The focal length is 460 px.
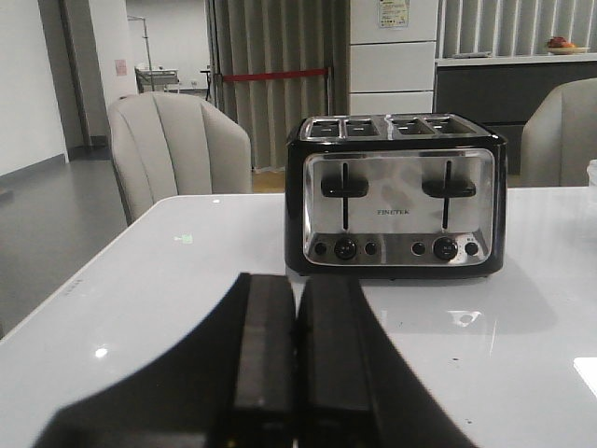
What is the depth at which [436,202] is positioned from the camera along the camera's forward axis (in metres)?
0.524

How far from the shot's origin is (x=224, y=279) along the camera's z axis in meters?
0.587

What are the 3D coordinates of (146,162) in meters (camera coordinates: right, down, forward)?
(-0.510, -0.136, 1.537)

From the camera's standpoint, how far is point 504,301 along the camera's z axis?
20.15 inches

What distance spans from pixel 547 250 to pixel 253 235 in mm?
425

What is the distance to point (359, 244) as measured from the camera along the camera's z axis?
0.544 meters

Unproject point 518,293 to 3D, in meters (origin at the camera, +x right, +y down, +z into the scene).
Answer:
(0.251, 0.103, 0.529)

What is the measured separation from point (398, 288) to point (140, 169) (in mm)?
1170

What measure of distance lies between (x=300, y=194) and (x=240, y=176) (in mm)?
1153

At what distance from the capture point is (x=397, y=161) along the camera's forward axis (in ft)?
1.680

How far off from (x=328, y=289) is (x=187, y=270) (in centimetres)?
53.9

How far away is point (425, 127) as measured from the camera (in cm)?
61.2

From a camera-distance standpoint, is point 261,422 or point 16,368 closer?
point 261,422

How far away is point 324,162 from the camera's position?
51.8cm

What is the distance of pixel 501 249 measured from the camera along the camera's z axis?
1.768ft

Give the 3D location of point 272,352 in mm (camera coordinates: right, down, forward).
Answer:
(-5, 27, 84)

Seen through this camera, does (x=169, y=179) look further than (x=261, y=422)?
Yes

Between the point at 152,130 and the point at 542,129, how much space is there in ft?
4.363

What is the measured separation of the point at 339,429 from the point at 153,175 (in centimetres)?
157.2

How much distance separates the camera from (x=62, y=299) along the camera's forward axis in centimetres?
55.2

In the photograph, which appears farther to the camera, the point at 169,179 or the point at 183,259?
the point at 169,179

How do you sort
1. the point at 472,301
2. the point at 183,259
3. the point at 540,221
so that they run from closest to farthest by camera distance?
the point at 472,301 → the point at 183,259 → the point at 540,221

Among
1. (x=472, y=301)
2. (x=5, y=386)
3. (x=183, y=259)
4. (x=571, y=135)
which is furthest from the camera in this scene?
(x=571, y=135)
